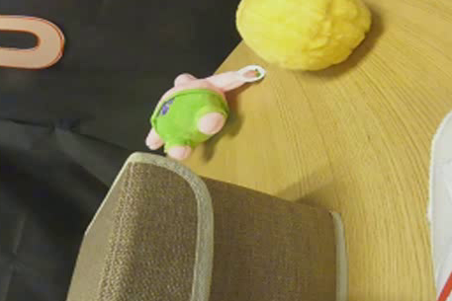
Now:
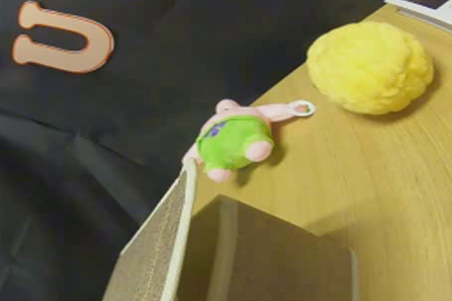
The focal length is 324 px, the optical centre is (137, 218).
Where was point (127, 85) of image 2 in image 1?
[90, 73]
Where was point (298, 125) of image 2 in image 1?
[251, 91]
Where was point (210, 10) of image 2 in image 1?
out of view
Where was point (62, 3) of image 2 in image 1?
[0, 6]
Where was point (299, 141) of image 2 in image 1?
[253, 108]
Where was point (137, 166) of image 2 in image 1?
[122, 150]
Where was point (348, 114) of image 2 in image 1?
[293, 73]
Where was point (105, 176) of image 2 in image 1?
[91, 162]
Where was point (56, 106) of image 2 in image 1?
[29, 102]
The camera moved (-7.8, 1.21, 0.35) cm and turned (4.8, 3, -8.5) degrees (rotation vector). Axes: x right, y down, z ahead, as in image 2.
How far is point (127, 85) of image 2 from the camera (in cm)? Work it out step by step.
Same point in image 1: (90, 73)
Lens distortion: too large to triangulate
Depth by eye ≈ 79.0 cm
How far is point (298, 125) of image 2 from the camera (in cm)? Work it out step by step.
Same point in image 1: (251, 91)
Lens distortion: too large to triangulate
Depth by eye ≈ 44.5 cm
